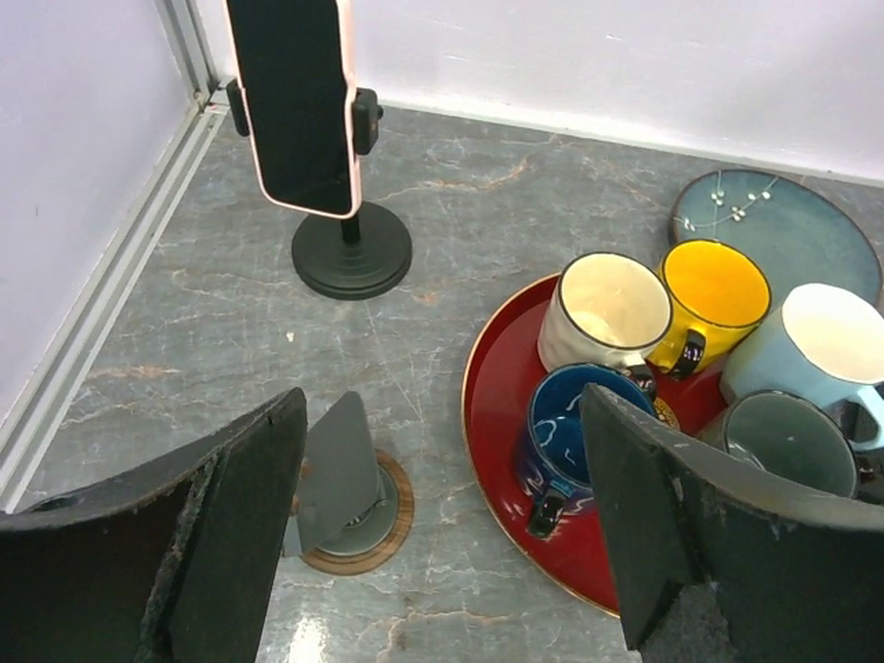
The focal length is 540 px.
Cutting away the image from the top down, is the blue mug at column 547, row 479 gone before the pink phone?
No
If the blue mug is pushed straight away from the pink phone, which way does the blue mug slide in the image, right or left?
Right
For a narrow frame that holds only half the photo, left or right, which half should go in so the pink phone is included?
Left
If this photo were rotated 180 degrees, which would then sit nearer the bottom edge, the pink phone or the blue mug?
The pink phone
